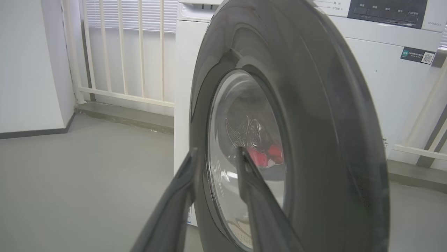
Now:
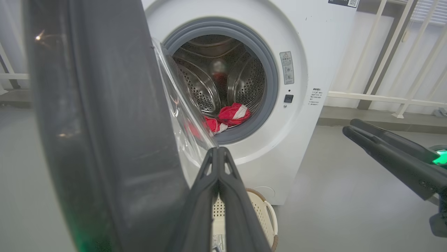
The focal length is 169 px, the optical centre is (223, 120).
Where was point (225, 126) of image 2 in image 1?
[273, 163]
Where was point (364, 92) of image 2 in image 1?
[426, 148]
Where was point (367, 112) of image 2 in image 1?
[428, 170]
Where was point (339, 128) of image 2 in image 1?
[395, 186]
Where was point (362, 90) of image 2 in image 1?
[423, 146]
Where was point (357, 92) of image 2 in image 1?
[417, 147]
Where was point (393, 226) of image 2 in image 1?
out of view
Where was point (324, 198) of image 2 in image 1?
out of view
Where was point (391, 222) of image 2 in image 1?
out of view
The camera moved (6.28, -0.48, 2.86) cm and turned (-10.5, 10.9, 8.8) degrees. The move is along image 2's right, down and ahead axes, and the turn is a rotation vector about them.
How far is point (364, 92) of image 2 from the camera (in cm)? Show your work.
Match in image 1: (426, 148)
Lens distortion: too large to triangulate
Depth by eye ≈ 133.0 cm
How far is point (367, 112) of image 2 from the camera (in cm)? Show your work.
Match in image 1: (428, 170)
Lens distortion: too large to triangulate
Depth by eye ≈ 137.0 cm
